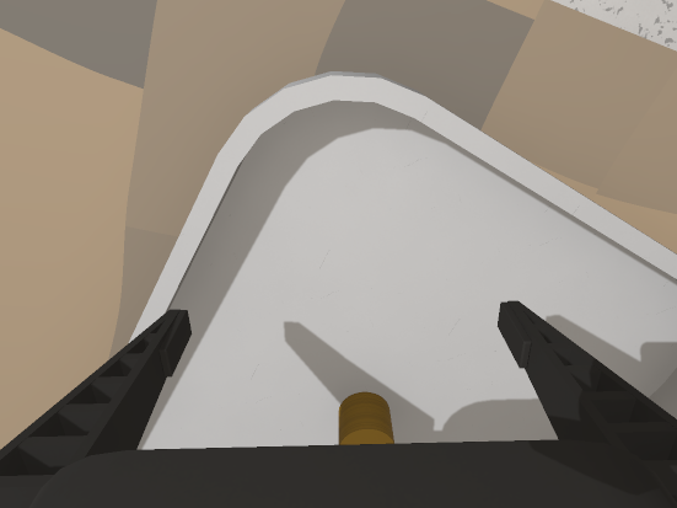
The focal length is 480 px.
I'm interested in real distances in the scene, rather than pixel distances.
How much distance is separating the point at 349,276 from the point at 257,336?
4.9 cm

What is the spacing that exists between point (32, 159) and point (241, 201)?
0.258 feet

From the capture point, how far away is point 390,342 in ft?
0.693

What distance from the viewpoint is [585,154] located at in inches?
7.10

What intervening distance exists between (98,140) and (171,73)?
3.8cm

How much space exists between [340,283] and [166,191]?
0.254 feet

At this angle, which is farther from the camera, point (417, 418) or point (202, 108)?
point (417, 418)

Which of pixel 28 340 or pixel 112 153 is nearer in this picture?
pixel 112 153

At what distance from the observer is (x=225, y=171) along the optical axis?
6.41 inches

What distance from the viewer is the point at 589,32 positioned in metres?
0.163

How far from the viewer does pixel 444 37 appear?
16.4cm

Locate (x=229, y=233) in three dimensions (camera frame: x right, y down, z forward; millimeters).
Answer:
(-43, -8, 190)

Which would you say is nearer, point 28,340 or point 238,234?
point 238,234

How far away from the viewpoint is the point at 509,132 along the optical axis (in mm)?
177

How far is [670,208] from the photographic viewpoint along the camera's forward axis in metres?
0.189

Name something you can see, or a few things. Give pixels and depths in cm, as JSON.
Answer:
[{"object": "cylinder", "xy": [365, 420], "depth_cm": 20.6}, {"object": "tray", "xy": [407, 281], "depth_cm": 19.9}]

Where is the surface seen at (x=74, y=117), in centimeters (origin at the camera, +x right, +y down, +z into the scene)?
(-9.5, -4.9, 17.4)

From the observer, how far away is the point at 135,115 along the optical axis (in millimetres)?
174
